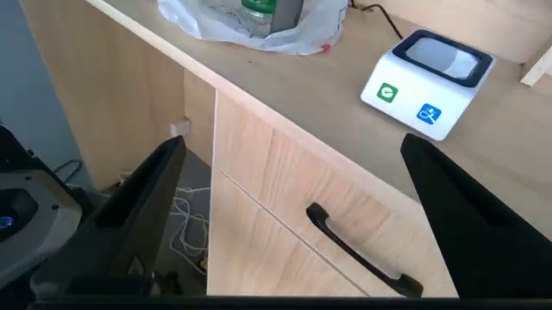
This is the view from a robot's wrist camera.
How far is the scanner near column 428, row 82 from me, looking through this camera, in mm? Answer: About 272 mm
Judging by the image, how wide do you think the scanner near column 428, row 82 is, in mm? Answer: About 93 mm
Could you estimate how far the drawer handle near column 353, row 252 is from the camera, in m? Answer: About 0.301 m
